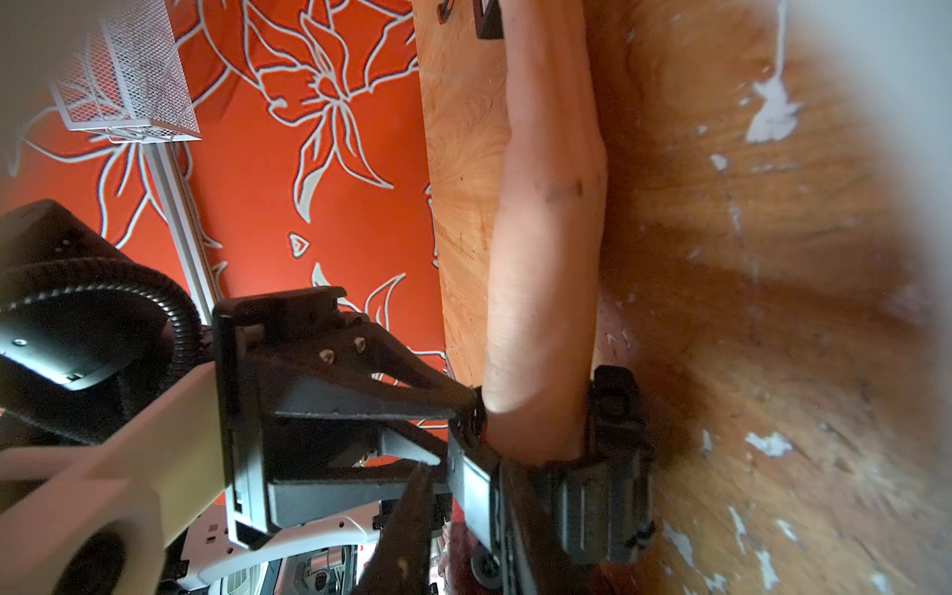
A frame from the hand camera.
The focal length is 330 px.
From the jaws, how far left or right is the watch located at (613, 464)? 4.3 cm right
